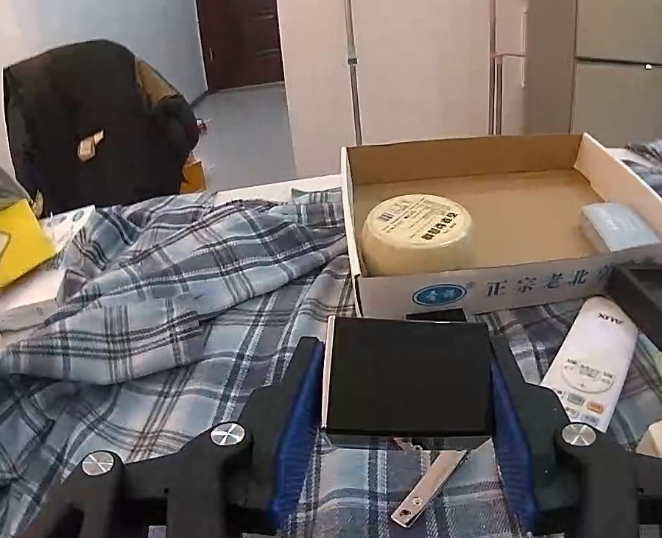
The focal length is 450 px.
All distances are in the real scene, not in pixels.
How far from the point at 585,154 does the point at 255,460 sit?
41.8cm

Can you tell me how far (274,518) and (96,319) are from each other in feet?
0.743

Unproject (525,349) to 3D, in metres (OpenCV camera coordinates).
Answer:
(0.105, 0.046, 0.229)

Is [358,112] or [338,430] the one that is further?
[358,112]

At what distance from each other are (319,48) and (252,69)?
2.806m

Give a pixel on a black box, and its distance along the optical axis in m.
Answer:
[408,382], 0.102 m

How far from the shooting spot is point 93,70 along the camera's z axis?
1.161 metres

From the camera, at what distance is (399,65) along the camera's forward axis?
1.546m

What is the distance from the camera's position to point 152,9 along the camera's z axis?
285.3 cm

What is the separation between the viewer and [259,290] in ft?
1.013

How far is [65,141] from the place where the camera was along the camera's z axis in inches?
47.38

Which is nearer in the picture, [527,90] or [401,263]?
[401,263]

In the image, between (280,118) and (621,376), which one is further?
(280,118)

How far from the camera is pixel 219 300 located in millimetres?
298

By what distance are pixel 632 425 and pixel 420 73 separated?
1608 millimetres

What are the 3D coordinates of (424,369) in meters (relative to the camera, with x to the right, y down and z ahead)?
(0.021, 0.024, 0.103)

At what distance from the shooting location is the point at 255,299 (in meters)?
0.312

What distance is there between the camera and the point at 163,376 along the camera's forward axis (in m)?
0.258
